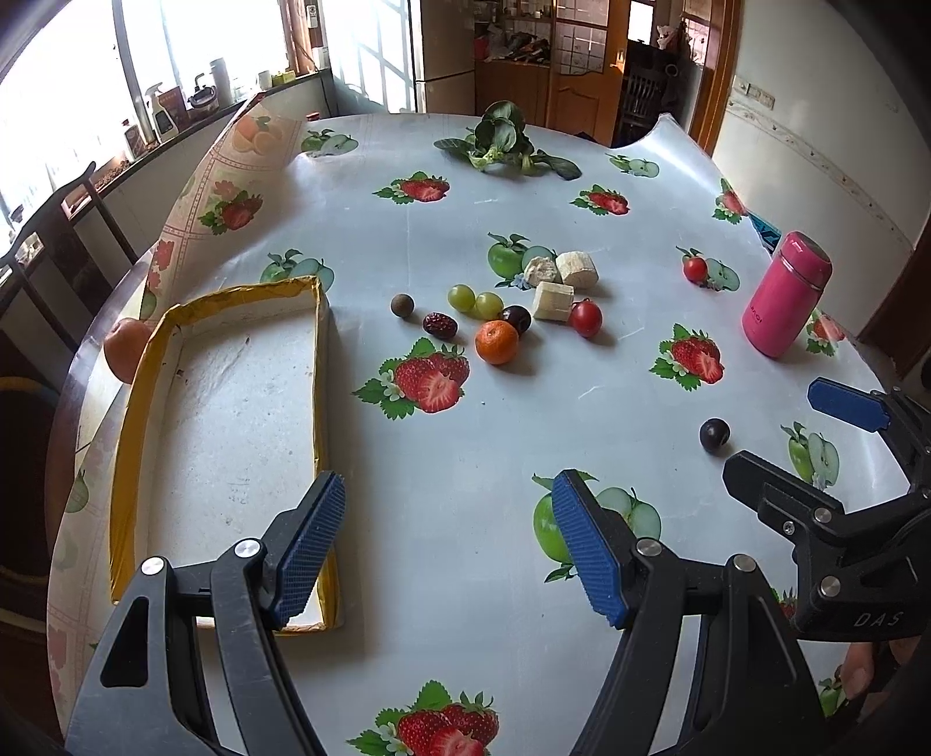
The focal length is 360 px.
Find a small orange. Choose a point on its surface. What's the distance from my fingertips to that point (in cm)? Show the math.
Where the fingertips would meet: pixel (446, 475), depth ≈ 13.1 cm
Small orange: pixel (496, 339), depth ≈ 27.7 cm
Forward = object depth - fingertip depth = 27.7 - 13.1 = 14.6 cm
Right of the fingertips ≈ 3.8 cm
Down from the fingertips ≈ -6.8 cm
Distance = √(forward² + right² + down²) = √(14.6² + 3.8² + (-6.8)²) = 16.5 cm
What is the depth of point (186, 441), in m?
0.26
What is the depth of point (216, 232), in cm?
37.8
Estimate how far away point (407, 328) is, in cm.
32.1
